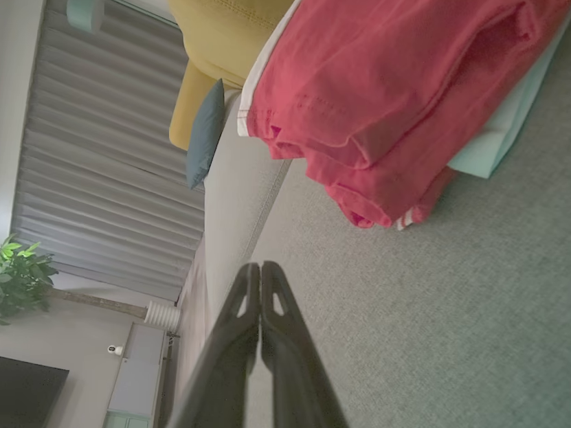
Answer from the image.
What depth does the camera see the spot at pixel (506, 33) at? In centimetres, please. 14.6 cm, roughly.
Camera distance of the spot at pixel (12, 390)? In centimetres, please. Close to 222.2 cm.
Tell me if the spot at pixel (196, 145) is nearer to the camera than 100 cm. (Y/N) N.
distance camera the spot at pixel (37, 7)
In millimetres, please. About 2966 mm.
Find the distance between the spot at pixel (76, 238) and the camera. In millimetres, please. It's about 3719 mm away.
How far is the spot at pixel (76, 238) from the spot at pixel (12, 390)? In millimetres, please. I get 1857 mm.
